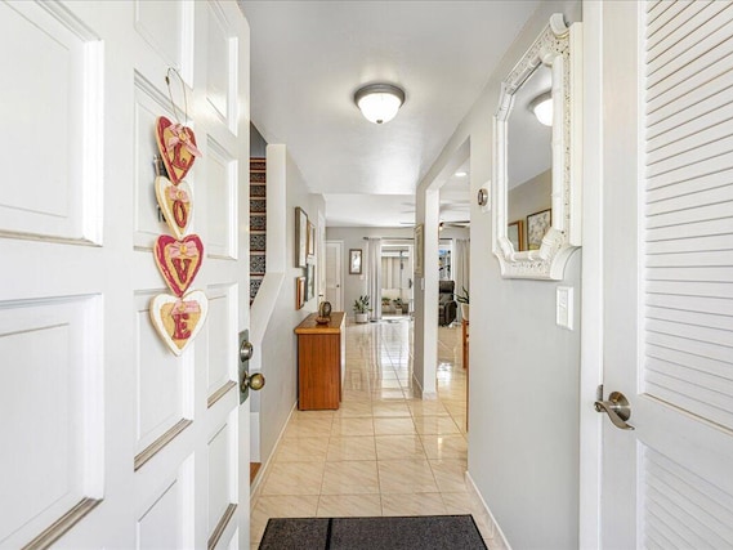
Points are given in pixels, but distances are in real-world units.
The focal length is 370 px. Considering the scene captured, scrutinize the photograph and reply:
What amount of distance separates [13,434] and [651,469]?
1.11m

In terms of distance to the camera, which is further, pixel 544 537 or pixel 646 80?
pixel 544 537

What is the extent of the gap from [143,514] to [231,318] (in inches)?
18.8

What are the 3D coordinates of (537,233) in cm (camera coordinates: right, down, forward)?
(62, -15, 135)

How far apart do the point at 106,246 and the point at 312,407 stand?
3.23m

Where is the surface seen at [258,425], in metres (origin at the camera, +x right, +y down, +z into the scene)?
(-0.65, 0.91, 2.25)

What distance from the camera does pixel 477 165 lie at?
2047 millimetres

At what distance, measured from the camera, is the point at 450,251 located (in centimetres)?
968

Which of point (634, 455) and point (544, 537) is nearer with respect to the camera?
point (634, 455)

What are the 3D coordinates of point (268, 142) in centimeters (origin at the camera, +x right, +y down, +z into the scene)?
(-75, -102, 288)

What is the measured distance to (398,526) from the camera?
6.20 feet

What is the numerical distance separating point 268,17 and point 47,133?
1311 millimetres

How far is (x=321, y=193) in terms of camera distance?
4.76 metres

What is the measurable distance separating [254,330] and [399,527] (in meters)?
1.34

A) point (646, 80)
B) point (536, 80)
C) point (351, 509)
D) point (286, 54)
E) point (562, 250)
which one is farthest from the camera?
point (351, 509)

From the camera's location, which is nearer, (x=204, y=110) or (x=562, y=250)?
(x=204, y=110)

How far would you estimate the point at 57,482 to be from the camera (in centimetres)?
45

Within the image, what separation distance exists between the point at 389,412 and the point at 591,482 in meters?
2.57

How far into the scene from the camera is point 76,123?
0.47m

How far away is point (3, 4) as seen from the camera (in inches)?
14.9

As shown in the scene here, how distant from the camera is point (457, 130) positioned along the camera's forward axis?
2.51 metres

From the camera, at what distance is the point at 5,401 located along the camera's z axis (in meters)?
0.38

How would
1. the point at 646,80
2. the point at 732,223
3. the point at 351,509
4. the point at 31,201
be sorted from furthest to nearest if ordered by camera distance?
1. the point at 351,509
2. the point at 646,80
3. the point at 732,223
4. the point at 31,201
